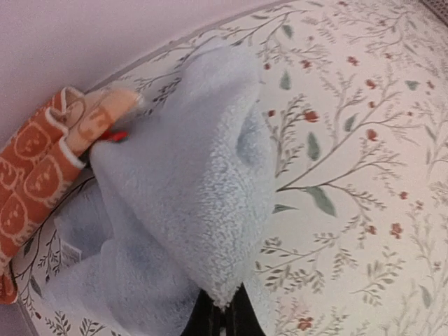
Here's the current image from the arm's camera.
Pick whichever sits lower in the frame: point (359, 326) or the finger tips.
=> Point (359, 326).
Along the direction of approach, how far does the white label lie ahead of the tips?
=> ~3.0 in.
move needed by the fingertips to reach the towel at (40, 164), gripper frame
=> Left by 7.1 in, up by 0.2 in, forward by 4.3 in.
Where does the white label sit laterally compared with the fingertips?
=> Left by 6.1 in.
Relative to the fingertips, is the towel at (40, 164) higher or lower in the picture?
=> Higher.
